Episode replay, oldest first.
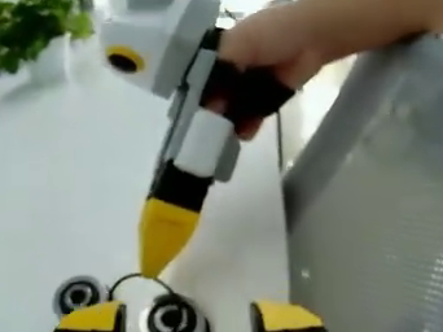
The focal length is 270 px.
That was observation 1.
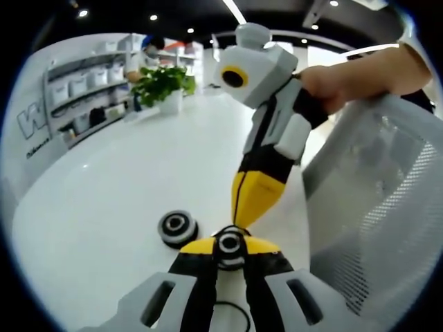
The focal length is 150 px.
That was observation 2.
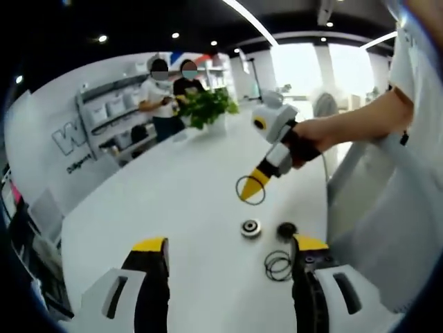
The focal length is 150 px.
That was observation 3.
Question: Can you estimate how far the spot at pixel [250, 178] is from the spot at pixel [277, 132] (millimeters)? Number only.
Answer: 99

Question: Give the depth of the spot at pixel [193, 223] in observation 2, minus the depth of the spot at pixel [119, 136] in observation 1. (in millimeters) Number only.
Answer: -227

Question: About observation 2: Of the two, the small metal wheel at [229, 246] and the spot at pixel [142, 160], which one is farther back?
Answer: spot at pixel [142, 160]

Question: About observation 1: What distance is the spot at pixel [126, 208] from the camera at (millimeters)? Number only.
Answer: 252

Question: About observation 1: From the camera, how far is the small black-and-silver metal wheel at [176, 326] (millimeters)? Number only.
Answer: 143

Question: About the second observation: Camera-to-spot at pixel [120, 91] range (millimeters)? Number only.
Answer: 1871

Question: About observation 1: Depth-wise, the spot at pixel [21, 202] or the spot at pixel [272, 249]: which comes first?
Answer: spot at pixel [272, 249]

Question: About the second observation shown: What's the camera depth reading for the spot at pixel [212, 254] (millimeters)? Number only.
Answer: 83

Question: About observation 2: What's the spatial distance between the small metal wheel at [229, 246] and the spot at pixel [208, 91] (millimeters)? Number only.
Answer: 1980

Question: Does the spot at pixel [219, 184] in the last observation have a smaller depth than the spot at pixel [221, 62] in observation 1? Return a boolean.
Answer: false

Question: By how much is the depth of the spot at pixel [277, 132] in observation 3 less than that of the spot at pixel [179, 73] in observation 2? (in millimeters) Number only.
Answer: 364

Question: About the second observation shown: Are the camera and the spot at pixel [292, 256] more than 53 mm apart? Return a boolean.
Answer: true

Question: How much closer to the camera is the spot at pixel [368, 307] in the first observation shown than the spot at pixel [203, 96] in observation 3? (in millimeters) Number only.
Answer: 639

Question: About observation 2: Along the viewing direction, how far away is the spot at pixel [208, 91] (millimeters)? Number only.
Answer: 1739

